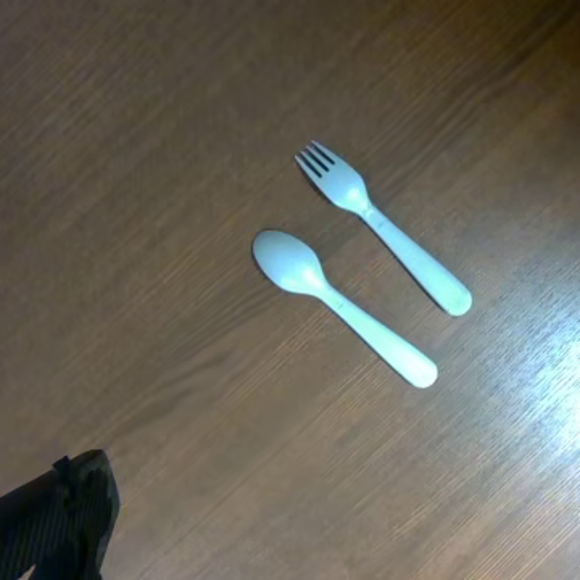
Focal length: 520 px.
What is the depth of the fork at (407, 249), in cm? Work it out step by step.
Real size ~ 15.9 cm
Edge pixels: (305, 148), (467, 309)
Apparent size = sqrt((467 - 305)**2 + (309 - 148)**2) = 228 px
Distance from the camera = focal length * real size / apparent size = 520 * 15.9 / 228 = 36.3 cm
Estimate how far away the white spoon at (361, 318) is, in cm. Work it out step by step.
Real size ~ 15.9 cm
Edge pixels: (256, 239), (437, 374)
Apparent size = sqrt((437 - 256)**2 + (374 - 239)**2) = 226 px
Distance from the camera = focal length * real size / apparent size = 520 * 15.9 / 226 = 36.6 cm
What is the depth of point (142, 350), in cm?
35.6
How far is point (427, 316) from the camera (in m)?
0.38
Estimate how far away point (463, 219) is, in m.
0.37
